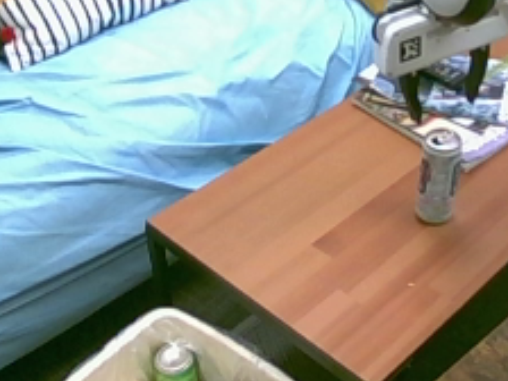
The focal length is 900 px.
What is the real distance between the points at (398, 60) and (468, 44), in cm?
10.5
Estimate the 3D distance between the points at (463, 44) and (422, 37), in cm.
6.6
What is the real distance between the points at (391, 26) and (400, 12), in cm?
2.0
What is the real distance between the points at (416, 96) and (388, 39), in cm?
11.3
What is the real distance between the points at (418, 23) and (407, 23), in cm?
1.6
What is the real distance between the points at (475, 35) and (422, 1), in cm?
21.3
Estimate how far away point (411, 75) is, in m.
1.166
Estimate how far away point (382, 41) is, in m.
1.119
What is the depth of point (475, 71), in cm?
121.4
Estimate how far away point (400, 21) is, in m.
1.112
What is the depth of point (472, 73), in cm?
122.1
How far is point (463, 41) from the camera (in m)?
1.166
